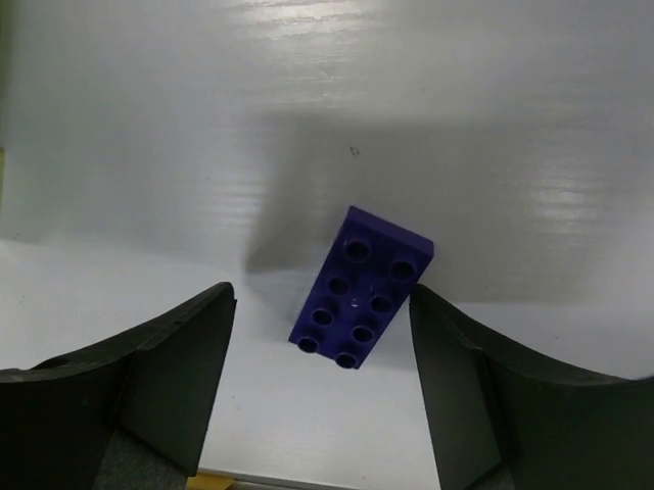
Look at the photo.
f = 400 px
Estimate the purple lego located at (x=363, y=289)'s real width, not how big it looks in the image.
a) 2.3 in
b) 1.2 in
b

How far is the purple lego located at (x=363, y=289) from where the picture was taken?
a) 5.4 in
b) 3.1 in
a

